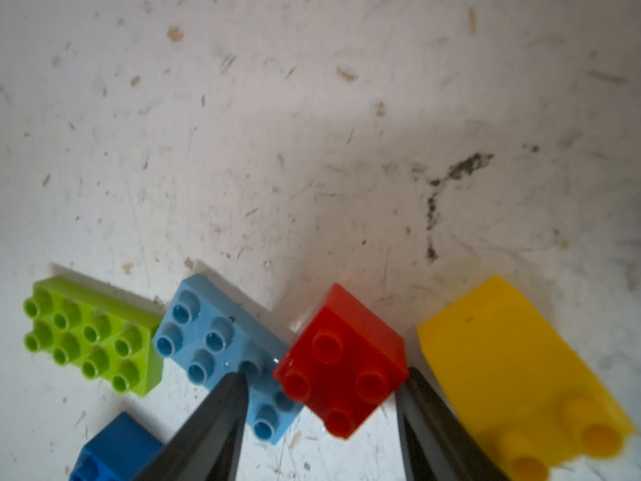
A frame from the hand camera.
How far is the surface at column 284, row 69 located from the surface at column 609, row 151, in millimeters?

105

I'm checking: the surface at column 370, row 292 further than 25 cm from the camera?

No

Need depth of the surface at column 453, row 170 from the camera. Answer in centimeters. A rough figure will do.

9

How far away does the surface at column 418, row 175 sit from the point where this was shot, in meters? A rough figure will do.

0.09

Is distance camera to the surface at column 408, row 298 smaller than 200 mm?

Yes

